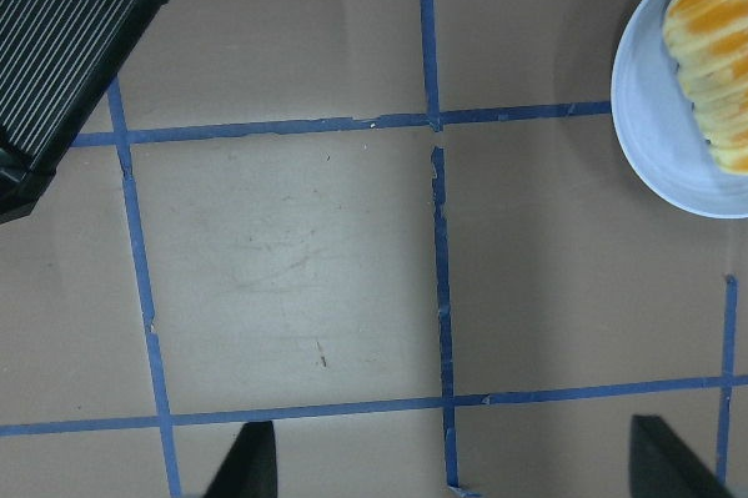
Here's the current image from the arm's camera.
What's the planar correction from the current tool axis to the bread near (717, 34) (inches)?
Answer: Right: 7.9 in; up: 6.3 in
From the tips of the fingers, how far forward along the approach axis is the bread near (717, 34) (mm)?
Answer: Approximately 256 mm
